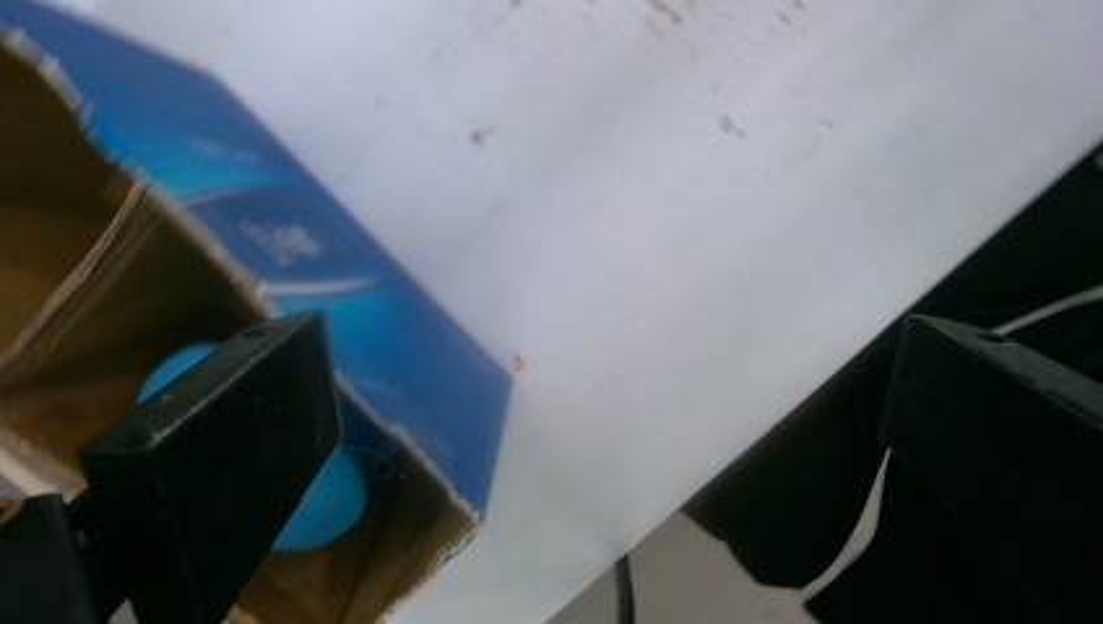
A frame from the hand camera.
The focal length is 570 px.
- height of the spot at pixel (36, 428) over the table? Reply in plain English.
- Measured up from the table, the spot at pixel (36, 428) is at 15.4 cm.
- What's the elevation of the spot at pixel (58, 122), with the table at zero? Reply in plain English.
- Relative to the table, the height of the spot at pixel (58, 122) is 5.3 cm.
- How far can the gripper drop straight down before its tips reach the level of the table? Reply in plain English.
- The tool tip's height over the table is 22.9 cm.
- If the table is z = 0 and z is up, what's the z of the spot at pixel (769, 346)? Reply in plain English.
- Measured up from the table, the spot at pixel (769, 346) is at 0.0 cm.
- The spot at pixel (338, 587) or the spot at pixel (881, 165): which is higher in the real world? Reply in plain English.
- Of the spot at pixel (338, 587) and the spot at pixel (881, 165), the spot at pixel (338, 587) is higher.
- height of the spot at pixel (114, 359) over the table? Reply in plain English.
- Measured up from the table, the spot at pixel (114, 359) is at 10.5 cm.
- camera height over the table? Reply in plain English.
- The lens's height over the table is 33.9 cm.
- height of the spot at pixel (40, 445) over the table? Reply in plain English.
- Measured up from the table, the spot at pixel (40, 445) is at 15.8 cm.
